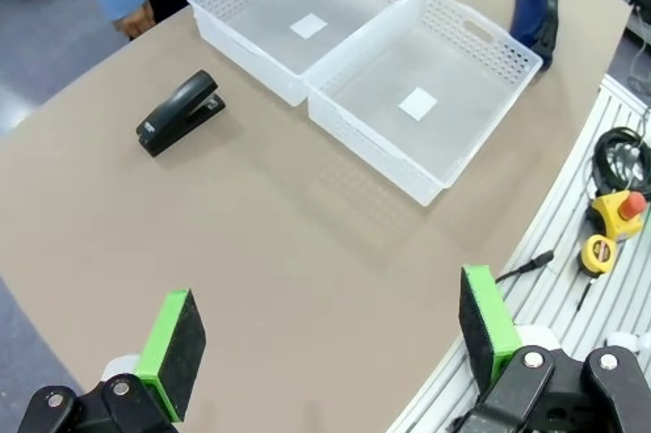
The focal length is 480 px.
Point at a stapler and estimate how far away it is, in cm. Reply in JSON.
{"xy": [183, 109], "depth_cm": 56.2}
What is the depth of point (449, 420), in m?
0.548
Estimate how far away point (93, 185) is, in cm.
55.2
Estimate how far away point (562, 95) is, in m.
0.684
